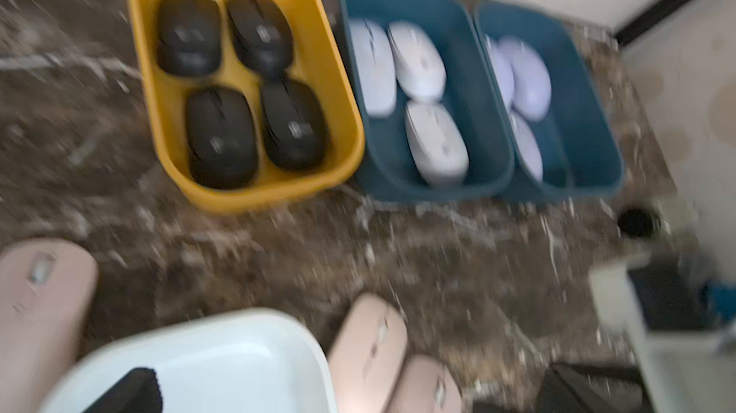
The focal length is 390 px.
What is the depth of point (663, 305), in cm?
17.2
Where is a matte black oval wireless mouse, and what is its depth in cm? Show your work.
Location: (258, 22)
Opposite edges: (233, 42), (290, 29)
Size in the image = √((290 - 233)² + (42 - 29)²) = 58 px
Real size ≈ 5.7 cm
Depth = focal length × real size / size in the image = 390 × 5.7 / 58 = 38.3 cm
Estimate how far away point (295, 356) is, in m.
0.273
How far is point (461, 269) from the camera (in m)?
0.394
